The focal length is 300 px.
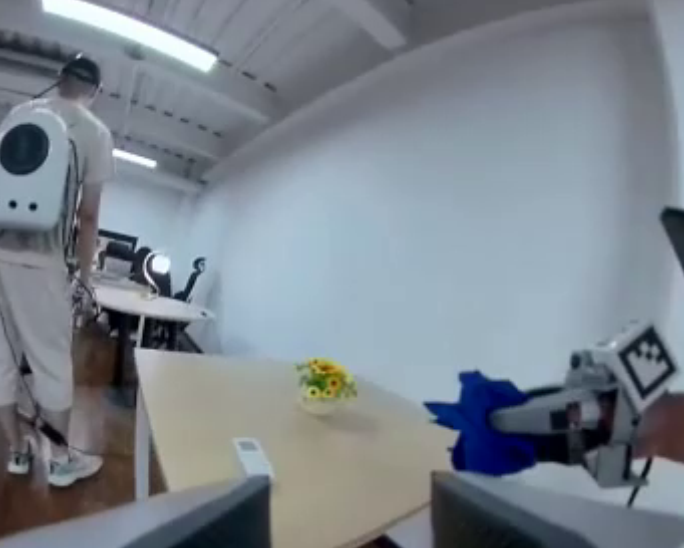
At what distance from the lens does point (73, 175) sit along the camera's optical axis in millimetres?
830

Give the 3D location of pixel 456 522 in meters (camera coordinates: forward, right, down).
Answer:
(0.069, 0.036, 0.073)

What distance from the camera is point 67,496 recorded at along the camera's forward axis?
2.715 feet

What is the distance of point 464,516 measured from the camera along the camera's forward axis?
0.218 ft

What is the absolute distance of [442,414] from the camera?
0.821 ft

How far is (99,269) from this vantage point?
8.607ft

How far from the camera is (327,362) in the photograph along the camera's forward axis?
2.614ft

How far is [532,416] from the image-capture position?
0.209 m

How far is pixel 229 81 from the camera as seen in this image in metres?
2.349

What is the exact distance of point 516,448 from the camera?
221mm
